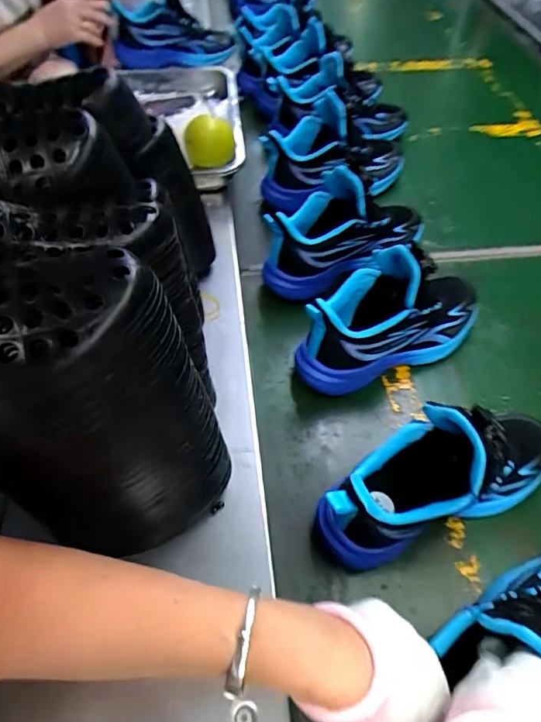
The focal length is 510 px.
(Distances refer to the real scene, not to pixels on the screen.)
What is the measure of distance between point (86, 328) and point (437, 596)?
386mm

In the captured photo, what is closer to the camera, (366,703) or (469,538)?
(366,703)

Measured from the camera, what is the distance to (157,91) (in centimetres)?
98.9

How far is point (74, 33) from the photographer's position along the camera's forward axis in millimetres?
997

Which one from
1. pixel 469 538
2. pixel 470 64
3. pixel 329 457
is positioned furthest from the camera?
pixel 470 64

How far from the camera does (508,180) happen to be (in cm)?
84.4

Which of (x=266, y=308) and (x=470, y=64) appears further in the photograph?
(x=470, y=64)

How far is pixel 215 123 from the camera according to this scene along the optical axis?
0.738m

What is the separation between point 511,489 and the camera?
475 millimetres

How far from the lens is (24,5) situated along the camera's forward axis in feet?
3.210

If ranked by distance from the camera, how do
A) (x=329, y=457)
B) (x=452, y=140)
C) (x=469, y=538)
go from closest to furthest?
(x=469, y=538), (x=329, y=457), (x=452, y=140)

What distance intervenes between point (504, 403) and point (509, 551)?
17.3 cm

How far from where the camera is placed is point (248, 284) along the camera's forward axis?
710mm

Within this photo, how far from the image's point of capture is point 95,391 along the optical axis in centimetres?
29.4

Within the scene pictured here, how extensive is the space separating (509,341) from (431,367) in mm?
116

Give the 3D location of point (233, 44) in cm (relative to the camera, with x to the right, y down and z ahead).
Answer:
(-7.8, -67.2, 106.6)

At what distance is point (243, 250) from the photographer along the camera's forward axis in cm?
89.2

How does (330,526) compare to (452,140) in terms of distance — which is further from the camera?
(452,140)

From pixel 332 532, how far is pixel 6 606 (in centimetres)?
25.1

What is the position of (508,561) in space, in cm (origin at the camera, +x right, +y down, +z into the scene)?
(22.1, 18.6, 47.4)

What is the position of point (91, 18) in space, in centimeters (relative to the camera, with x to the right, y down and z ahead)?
(-35.3, -67.3, 99.0)

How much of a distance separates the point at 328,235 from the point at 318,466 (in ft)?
0.904

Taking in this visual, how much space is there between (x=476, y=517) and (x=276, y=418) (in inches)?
8.75
